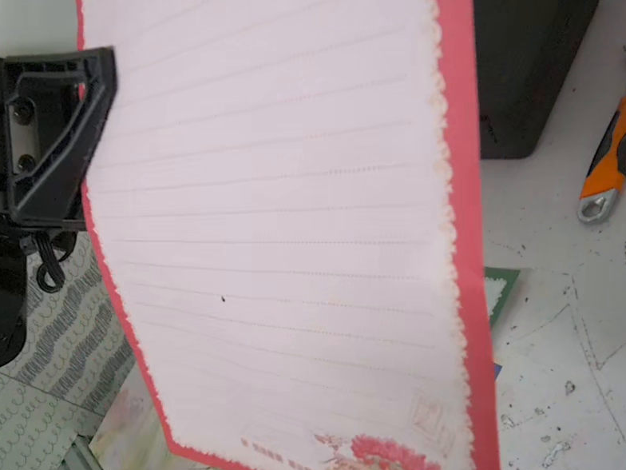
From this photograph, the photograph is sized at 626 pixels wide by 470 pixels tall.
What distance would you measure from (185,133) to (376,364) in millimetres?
91

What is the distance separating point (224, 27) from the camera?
0.511 ft

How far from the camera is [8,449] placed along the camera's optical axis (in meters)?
0.722

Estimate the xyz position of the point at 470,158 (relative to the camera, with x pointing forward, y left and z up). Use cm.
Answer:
(11.5, -3.1, 1.3)

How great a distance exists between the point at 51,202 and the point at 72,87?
0.048 m

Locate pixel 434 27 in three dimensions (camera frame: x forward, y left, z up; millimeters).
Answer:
(114, -23, 37)

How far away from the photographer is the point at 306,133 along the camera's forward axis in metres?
0.142

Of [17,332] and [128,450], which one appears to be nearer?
[17,332]

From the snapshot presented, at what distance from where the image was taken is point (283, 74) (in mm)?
144

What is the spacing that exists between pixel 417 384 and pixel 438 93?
0.068 metres

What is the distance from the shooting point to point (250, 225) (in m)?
0.165

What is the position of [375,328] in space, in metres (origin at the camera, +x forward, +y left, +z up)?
(0.144, -0.016, -0.024)

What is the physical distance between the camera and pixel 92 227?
0.229m

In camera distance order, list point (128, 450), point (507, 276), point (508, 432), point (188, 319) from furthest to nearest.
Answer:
point (128, 450)
point (507, 276)
point (508, 432)
point (188, 319)

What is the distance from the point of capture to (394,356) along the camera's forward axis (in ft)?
0.469

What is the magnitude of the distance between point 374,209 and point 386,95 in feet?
0.080

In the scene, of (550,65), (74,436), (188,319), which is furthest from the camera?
(74,436)

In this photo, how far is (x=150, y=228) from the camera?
0.664 feet

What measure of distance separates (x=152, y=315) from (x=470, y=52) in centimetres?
15.6

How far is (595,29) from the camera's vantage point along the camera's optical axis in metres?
0.576

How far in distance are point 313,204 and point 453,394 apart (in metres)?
0.058

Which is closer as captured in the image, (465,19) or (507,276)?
(465,19)
